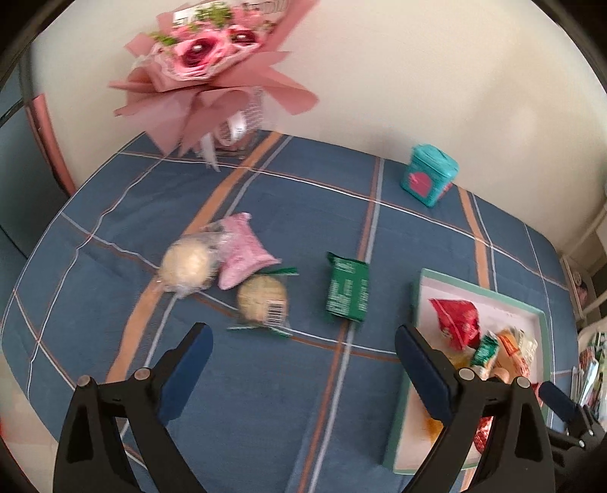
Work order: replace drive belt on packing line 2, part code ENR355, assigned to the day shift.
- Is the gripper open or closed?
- It is open
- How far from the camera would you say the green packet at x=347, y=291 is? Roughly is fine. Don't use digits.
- Twenty-four centimetres.
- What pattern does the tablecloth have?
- It has a plaid pattern of white and orange-brown lines on blue.
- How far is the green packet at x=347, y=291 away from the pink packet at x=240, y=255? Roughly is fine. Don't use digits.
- Twelve centimetres.
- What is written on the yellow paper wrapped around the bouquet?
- The bouquet's wrapping is pink, not yellow
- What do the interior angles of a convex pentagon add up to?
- 540 degrees
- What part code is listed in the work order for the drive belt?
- ENR355
